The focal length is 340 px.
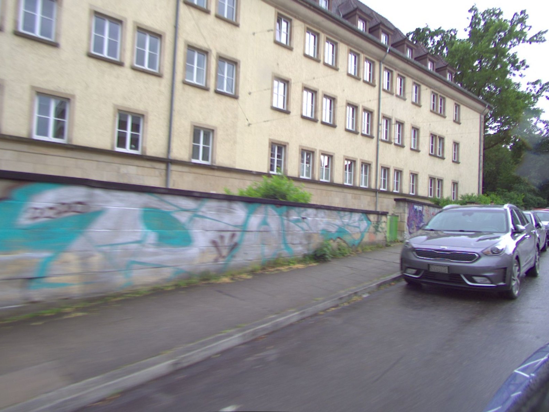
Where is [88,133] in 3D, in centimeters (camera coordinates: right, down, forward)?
(-784, -292, 1379)

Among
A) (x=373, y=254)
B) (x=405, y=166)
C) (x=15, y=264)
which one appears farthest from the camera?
(x=405, y=166)

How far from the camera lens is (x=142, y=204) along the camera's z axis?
4.92 m

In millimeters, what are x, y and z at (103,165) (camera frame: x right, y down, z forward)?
(-7355, -1667, 14126)

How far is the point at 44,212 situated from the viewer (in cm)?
395

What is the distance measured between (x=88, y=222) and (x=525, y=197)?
145 feet

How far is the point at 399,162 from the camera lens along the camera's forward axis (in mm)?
28258

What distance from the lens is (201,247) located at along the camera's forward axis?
5.73 metres

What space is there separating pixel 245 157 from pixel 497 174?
61.0m

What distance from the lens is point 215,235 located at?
19.6 ft

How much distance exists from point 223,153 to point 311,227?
10.9m

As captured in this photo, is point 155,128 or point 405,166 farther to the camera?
point 405,166

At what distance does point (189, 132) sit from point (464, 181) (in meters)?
30.0

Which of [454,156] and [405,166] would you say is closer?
[405,166]

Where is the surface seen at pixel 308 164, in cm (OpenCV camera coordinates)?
(219, -262, 2236)

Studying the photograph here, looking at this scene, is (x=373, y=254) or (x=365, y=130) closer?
(x=373, y=254)

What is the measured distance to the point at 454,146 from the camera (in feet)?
112

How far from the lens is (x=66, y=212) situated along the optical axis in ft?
13.6

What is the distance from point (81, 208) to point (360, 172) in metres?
22.8

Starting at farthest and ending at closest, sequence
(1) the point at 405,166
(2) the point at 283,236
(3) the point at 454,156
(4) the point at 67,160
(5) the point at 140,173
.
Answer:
(3) the point at 454,156
(1) the point at 405,166
(5) the point at 140,173
(4) the point at 67,160
(2) the point at 283,236

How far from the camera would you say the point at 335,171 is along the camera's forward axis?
76.9 ft

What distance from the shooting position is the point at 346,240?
950 cm

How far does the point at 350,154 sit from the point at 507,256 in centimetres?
1927
